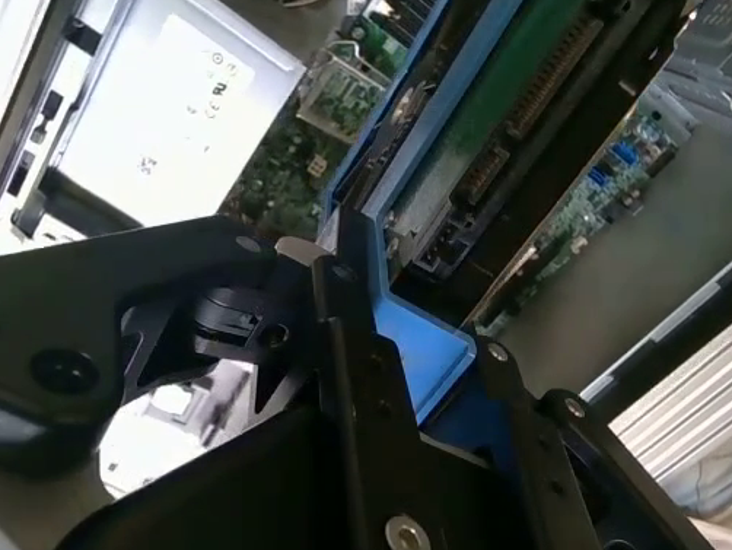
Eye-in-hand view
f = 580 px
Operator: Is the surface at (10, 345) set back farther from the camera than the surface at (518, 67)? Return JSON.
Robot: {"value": false}
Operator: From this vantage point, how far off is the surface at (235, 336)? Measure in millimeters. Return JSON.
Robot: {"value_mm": 106}
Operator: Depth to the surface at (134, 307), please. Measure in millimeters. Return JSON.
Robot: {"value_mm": 85}
